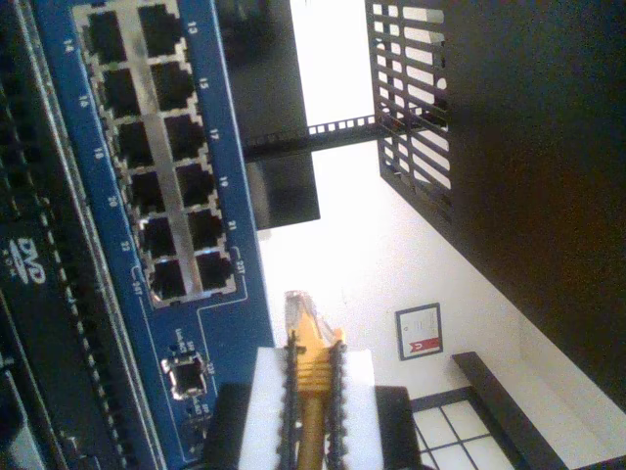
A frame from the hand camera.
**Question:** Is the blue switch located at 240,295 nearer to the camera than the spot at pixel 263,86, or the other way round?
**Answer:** the blue switch located at 240,295

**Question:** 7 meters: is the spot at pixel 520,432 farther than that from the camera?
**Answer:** no

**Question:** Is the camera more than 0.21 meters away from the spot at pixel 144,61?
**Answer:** no

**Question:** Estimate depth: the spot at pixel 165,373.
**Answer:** 0.19 meters

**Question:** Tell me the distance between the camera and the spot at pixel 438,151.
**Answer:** 0.43 meters

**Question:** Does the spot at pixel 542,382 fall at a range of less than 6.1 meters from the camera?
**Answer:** yes

